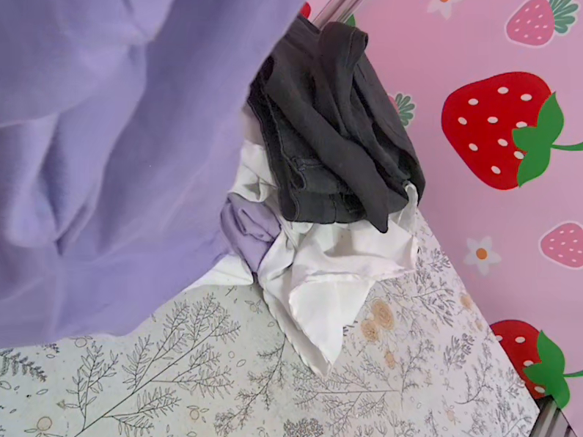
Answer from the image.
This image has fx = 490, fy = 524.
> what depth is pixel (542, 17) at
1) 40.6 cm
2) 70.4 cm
2
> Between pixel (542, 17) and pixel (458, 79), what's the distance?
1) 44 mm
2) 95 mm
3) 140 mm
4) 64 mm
3
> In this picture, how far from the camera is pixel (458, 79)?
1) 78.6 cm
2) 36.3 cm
1
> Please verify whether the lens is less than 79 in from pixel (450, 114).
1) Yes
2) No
1
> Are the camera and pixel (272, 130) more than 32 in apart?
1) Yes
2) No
2
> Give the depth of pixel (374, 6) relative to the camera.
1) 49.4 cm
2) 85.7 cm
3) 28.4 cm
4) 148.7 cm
2
